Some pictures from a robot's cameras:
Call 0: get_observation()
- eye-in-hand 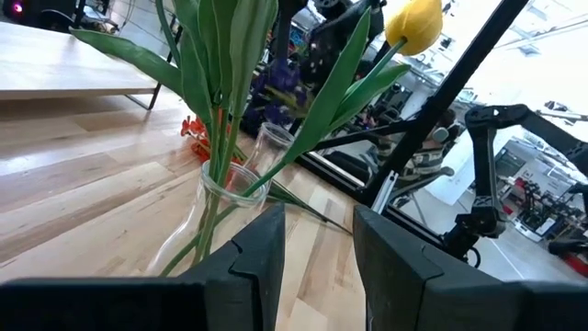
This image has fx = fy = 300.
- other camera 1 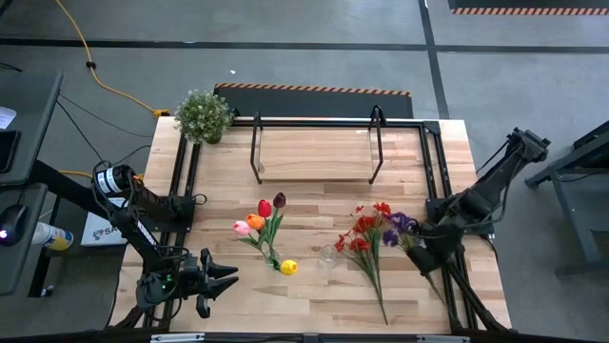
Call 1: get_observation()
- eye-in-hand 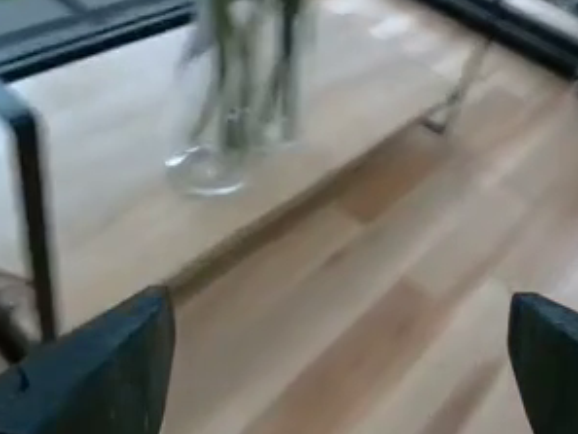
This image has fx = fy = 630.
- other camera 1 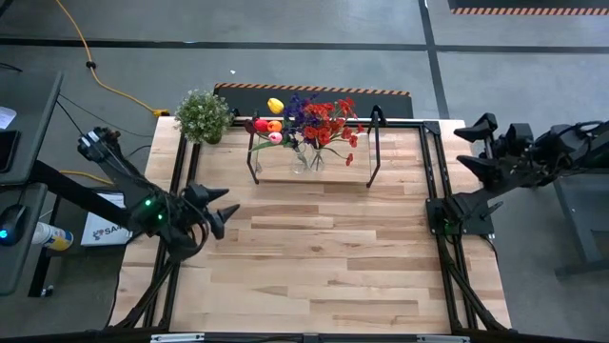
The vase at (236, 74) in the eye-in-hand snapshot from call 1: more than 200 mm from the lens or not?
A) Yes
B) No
A
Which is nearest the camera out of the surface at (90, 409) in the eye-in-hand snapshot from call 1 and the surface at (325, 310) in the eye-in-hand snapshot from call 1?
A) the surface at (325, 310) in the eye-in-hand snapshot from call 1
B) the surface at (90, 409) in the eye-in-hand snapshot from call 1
B
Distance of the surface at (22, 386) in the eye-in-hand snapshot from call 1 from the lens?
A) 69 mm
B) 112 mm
A
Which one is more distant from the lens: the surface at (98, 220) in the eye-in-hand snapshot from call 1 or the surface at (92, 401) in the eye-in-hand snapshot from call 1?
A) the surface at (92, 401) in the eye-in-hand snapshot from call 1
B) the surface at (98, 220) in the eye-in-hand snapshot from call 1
B
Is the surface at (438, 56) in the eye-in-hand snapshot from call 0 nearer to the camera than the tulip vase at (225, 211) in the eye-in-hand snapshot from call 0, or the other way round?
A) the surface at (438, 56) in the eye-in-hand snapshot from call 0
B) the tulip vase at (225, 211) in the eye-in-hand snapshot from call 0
B
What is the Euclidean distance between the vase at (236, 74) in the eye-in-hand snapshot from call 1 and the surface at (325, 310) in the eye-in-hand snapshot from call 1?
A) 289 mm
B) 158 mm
B
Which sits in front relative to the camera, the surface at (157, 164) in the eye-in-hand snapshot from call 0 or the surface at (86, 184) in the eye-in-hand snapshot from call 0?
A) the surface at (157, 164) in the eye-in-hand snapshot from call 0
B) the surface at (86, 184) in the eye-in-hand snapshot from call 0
B
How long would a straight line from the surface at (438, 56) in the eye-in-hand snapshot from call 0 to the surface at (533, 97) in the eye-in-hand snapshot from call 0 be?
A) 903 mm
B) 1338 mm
B
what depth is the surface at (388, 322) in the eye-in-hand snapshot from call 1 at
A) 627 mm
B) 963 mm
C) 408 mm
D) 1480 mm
C
